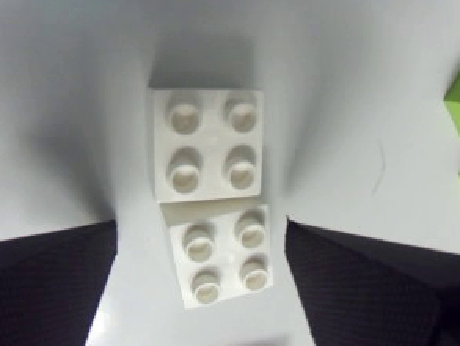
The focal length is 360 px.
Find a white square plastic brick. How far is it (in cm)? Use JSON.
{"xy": [208, 118], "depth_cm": 9.6}
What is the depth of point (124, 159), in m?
0.11
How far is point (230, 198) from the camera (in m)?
0.11
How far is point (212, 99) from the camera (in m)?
0.10
